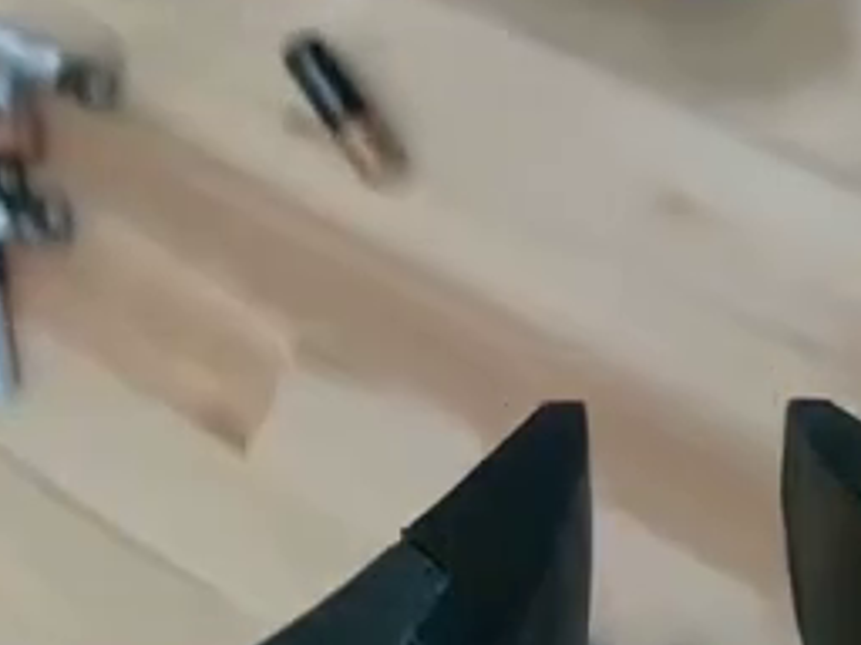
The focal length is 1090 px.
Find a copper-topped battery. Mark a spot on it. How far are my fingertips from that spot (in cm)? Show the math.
Where the fingertips would meet: at (682, 457), depth ≈ 10.9 cm
Copper-topped battery: at (317, 72), depth ≈ 32.6 cm
Forward = object depth − fingertip depth = 32.6 − 10.9 = 21.7 cm
Right of the fingertips ≈ -8.8 cm
Down from the fingertips ≈ -7.9 cm
Distance = √(forward² + right² + down²) = √(21.7² + (-8.8)² + (-7.9)²) = 24.7 cm
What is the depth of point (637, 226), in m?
0.31
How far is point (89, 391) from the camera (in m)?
0.36
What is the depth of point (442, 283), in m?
0.33
